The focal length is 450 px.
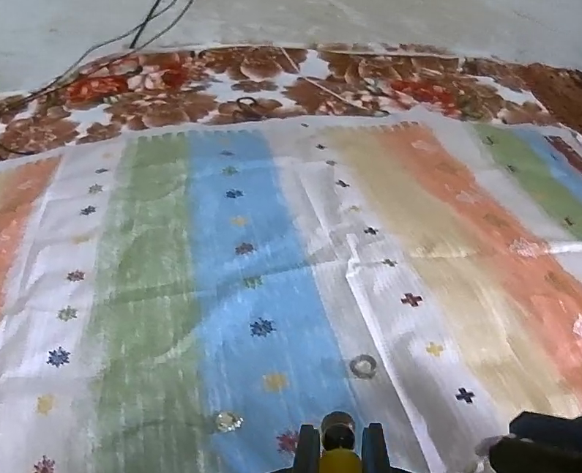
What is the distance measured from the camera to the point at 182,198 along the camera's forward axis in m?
0.563

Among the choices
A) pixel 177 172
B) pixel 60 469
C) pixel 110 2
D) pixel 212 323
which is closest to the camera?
pixel 60 469

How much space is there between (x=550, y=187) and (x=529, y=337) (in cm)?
39.7

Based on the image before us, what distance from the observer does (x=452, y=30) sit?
1.013 m

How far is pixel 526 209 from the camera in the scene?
0.591m

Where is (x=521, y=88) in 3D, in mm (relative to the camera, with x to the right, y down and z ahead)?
(542, -389, 963)

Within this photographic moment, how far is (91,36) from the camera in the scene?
2.860 ft

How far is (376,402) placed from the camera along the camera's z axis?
1.048 feet

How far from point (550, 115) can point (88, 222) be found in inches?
38.66

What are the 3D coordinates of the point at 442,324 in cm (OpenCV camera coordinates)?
(13.7, 7.8, 38.6)

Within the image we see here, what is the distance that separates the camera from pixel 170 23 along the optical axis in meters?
0.903

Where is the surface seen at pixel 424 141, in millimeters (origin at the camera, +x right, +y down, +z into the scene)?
(225, -170, 746)

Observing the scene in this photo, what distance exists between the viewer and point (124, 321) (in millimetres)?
393

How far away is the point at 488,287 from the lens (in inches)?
16.91

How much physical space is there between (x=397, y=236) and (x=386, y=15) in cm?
72.8

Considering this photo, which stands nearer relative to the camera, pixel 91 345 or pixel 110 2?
pixel 91 345

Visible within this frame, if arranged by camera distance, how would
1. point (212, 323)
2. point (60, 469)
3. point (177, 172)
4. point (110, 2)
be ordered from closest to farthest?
point (60, 469)
point (212, 323)
point (177, 172)
point (110, 2)

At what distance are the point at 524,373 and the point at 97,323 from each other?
0.393 meters

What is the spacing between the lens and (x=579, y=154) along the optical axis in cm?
82.4

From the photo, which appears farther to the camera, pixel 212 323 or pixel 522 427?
pixel 212 323

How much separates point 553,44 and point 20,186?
4.314 ft

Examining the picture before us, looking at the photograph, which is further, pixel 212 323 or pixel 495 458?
pixel 212 323

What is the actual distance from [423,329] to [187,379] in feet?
0.684
